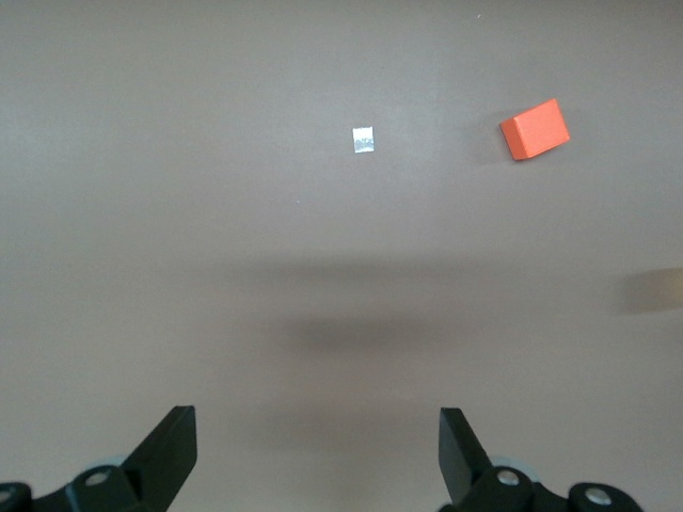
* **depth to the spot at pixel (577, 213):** 51.6 centimetres
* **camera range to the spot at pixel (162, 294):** 56.5 centimetres
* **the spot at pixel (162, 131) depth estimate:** 52.6 centimetres
